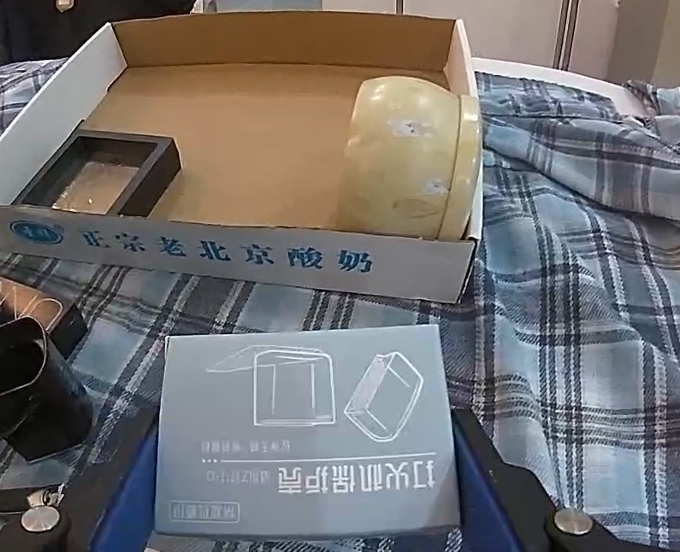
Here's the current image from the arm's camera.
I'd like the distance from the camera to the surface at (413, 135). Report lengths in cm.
17.4 centimetres
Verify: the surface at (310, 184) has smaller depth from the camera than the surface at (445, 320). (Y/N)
N
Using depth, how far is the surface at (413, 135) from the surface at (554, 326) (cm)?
9.4 centimetres
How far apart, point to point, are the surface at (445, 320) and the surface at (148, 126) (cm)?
21.0 centimetres
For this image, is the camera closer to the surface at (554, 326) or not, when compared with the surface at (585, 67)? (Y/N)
Y
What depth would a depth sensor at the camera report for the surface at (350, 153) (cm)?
17.7 centimetres
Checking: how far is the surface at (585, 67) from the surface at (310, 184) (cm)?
154.0 centimetres
